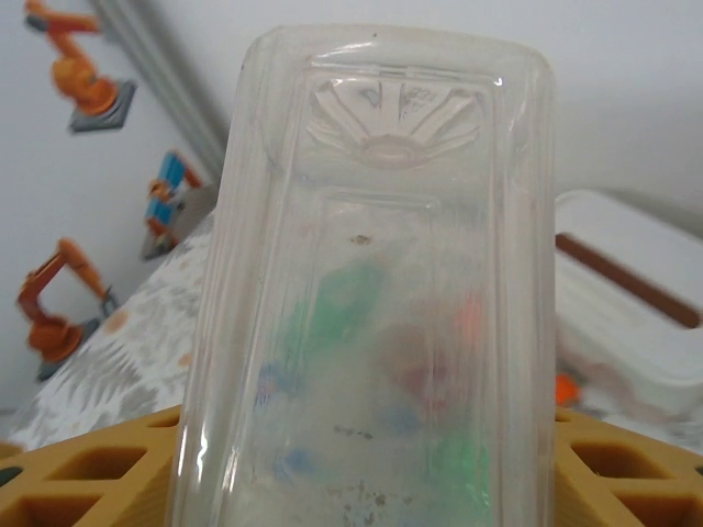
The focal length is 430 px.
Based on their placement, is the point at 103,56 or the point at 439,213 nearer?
the point at 439,213

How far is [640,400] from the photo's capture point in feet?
1.060

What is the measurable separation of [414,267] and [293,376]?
2.7 cm

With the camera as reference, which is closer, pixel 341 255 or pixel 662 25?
pixel 341 255

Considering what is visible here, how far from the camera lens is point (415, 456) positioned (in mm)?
65

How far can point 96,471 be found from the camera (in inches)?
2.82

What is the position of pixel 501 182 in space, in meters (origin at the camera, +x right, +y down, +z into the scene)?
(0.026, -0.014, 0.076)

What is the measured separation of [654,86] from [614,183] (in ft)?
0.376

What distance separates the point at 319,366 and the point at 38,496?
42mm

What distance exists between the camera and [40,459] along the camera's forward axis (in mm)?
66

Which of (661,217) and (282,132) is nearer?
(282,132)

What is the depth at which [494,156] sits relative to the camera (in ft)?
0.255

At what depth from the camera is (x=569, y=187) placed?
48.2cm

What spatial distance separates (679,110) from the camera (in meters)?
0.360

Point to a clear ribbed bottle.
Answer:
(374, 287)

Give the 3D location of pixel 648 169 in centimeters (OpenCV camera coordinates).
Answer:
(28.7, -9.0, 41.5)

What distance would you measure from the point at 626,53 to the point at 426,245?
1.258 feet

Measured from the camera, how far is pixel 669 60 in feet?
1.104
